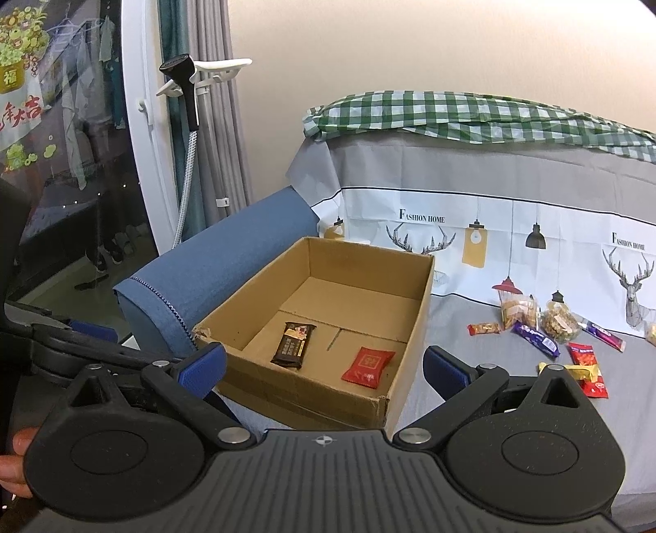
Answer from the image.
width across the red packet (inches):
1.9
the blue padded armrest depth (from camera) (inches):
20.0
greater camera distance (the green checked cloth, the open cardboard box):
green checked cloth
